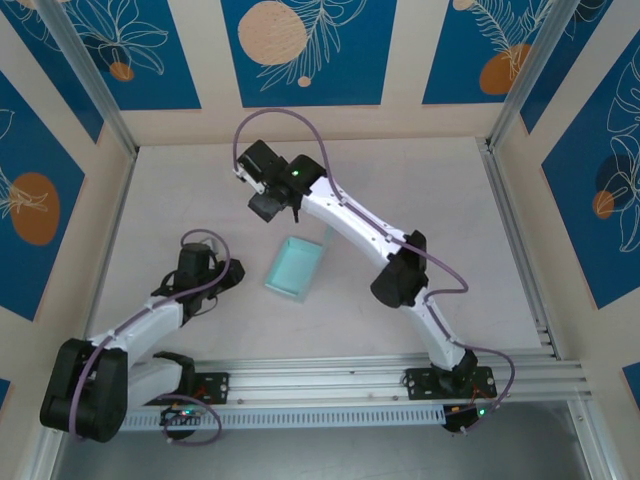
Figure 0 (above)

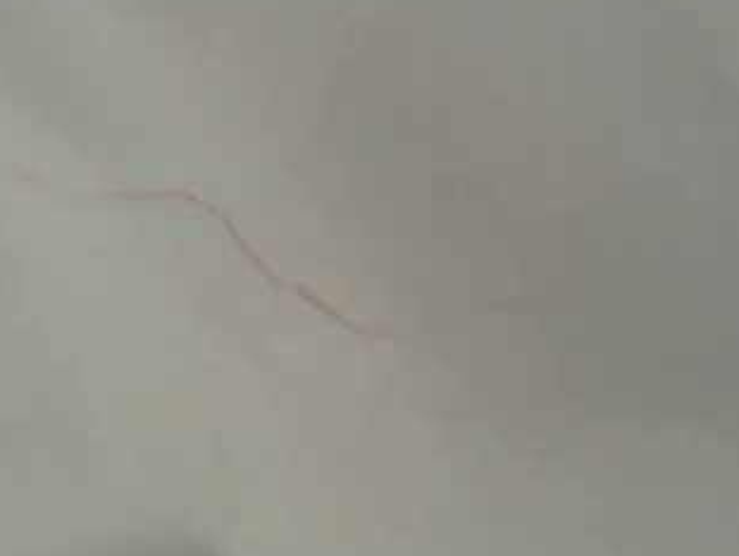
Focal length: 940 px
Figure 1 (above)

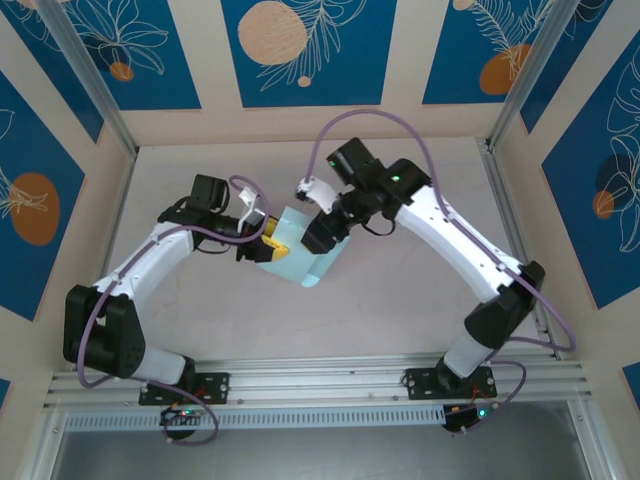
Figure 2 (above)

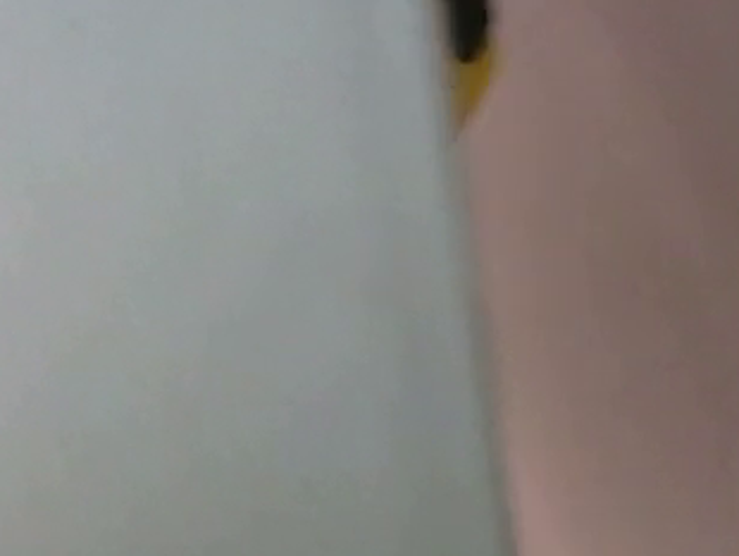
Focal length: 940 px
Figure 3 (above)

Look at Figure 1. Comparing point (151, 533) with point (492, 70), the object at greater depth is point (492, 70).
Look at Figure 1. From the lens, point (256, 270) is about 29 cm away.
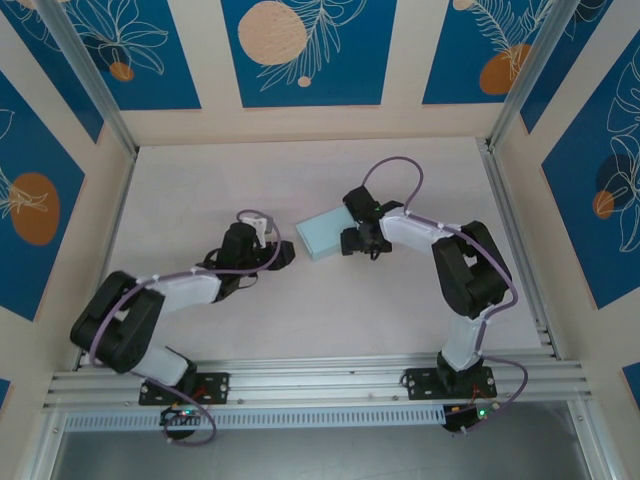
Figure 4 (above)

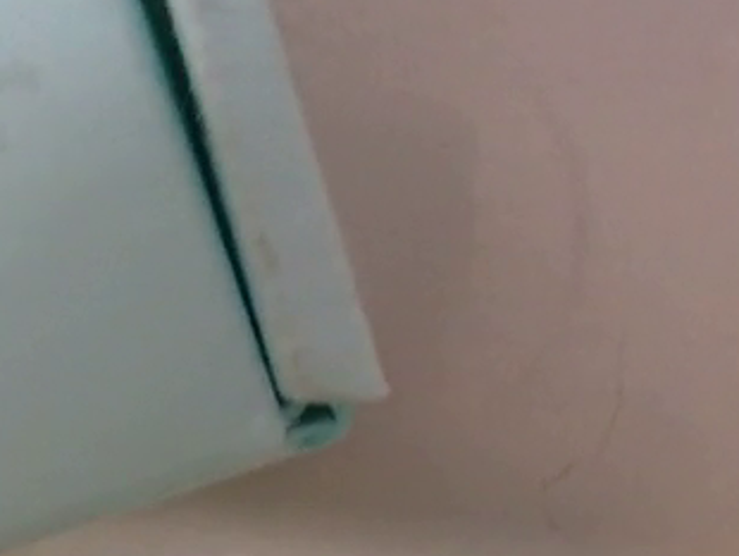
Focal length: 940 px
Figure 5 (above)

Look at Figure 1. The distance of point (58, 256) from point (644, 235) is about 20 cm.
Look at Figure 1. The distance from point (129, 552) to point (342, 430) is 7 cm.
